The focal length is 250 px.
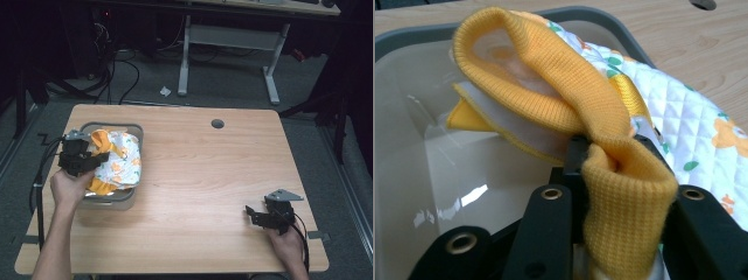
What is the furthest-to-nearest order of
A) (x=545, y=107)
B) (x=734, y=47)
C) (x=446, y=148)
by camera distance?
(x=734, y=47), (x=446, y=148), (x=545, y=107)

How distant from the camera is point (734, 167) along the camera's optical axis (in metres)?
0.100

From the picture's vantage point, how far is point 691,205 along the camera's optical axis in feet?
0.206

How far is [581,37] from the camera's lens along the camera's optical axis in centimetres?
23.1

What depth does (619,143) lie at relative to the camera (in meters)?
0.084

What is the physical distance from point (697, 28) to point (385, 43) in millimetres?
385

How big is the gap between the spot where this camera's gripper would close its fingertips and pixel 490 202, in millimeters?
134

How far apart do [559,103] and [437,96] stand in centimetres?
16.6

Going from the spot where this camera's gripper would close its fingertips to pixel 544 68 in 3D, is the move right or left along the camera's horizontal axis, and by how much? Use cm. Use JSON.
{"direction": "left", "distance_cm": 2.5}

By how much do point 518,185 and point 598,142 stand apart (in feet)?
0.480

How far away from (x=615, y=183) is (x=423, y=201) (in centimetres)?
17.7

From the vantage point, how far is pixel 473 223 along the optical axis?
0.671ft

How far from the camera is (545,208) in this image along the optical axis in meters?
0.065

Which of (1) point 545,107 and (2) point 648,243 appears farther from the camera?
(1) point 545,107

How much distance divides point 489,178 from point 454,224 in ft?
0.145

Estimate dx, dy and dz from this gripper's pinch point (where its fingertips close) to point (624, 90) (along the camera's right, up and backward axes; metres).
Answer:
(0.011, 0.031, -0.006)

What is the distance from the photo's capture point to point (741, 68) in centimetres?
32.5

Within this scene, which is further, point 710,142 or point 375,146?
point 375,146

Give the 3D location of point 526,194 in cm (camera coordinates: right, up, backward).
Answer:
(-3.0, -4.6, -21.9)

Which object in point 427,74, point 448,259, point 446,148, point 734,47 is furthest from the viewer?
point 734,47

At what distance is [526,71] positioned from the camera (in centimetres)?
10.5

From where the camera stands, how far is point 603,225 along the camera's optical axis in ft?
0.231

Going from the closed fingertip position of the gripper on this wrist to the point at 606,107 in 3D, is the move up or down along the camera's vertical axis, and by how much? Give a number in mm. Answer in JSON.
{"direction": "up", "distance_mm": 20}

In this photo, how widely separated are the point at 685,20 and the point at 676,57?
9.4 cm

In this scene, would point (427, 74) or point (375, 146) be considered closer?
point (375, 146)

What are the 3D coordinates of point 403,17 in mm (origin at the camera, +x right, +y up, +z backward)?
(-190, 149, -321)

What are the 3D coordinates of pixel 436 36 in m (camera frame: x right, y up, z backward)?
(-0.090, 0.075, -0.191)
